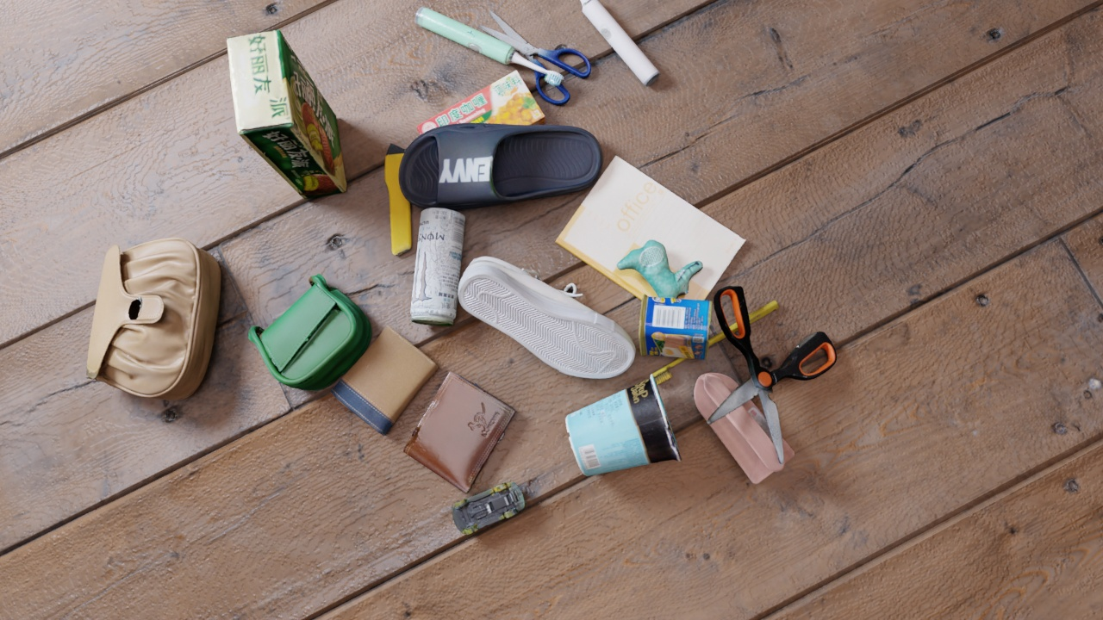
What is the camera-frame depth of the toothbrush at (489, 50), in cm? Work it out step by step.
Edges: (416, 13), (562, 79)
Actual span across the line of sight: about 21.7 cm
Apparent span = sqrt((562 - 416)^2 + (79 - 13)^2) = 160 px
Focal length: about 790 px
Depth = focal length * actual span / apparent span = 790 * 21.7 / 160 = 107.1 cm
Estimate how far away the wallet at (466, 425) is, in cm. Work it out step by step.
Edges: (482, 389), (432, 471)
Actual span across the line of sight: about 12.2 cm
Apparent span = sqrt((482 - 432)^2 + (471 - 389)^2) = 96 px
Depth = focal length * actual span / apparent span = 790 * 12.2 / 96 = 100.4 cm
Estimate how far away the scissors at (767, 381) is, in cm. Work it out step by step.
Edges: (714, 295), (836, 361)
Actual span across the line of sight: about 17.0 cm
Apparent span = sqrt((836 - 714)^2 + (361 - 295)^2) = 139 px
Depth = focal length * actual span / apparent span = 790 * 17.0 / 139 = 96.6 cm
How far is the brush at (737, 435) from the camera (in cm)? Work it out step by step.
Edges: (704, 374), (778, 471)
Actual span across the line of sight: about 15.1 cm
Apparent span = sqrt((778 - 704)^2 + (471 - 374)^2) = 122 px
Depth = focal length * actual span / apparent span = 790 * 15.1 / 122 = 97.8 cm
